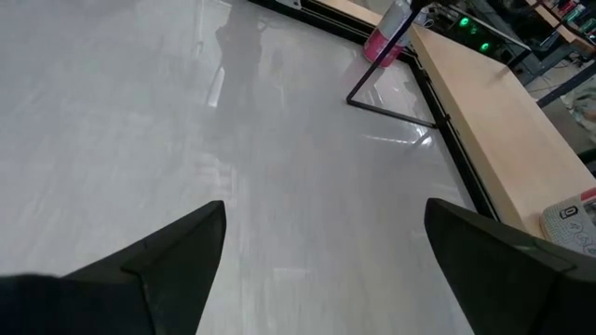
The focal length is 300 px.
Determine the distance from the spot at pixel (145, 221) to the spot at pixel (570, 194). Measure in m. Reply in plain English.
The distance of the spot at pixel (145, 221) from the spot at pixel (570, 194) is about 0.386m.
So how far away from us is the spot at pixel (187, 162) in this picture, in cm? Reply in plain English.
The distance from the camera to the spot at pixel (187, 162) is 30.0cm.
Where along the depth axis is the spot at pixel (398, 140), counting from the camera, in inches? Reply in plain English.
Looking through the camera, the spot at pixel (398, 140) is about 18.9in away.
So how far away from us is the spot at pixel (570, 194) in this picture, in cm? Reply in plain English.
The spot at pixel (570, 194) appears at a camera distance of 28.4cm.
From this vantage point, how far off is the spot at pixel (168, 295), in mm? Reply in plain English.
The spot at pixel (168, 295) lies at roughly 69mm from the camera.
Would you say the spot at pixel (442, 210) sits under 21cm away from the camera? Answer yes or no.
Yes
